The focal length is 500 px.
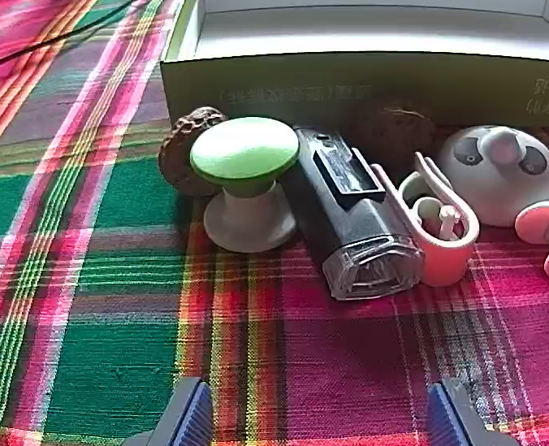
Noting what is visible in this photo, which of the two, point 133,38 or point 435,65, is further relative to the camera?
point 133,38

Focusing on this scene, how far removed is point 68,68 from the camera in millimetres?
271

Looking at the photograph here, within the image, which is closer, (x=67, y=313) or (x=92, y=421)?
(x=92, y=421)

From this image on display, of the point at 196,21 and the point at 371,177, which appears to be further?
the point at 196,21

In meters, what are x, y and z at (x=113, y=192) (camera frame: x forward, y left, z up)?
(0.187, 0.062, 0.012)

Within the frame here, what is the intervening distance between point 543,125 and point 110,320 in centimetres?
19.1

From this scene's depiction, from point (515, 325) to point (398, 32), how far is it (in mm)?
199

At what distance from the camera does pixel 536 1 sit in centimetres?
29.1

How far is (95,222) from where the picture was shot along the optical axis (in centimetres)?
17.6

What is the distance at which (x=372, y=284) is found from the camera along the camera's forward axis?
5.40 inches

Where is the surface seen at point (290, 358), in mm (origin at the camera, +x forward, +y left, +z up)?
(131, -4, -36)

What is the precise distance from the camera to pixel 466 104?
0.627ft

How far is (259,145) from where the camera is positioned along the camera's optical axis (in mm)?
148

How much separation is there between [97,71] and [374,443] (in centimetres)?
24.2

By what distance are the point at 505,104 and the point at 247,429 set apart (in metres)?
0.16

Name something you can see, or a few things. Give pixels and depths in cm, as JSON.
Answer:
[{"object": "torch", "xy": [361, 215], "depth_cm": 13.8}, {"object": "box", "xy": [401, 76], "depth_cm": 18.3}, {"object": "green knob", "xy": [243, 182], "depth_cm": 14.1}, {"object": "pink clip", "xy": [443, 231], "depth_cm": 14.4}]

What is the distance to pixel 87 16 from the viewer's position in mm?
331

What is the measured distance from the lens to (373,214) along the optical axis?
0.454ft
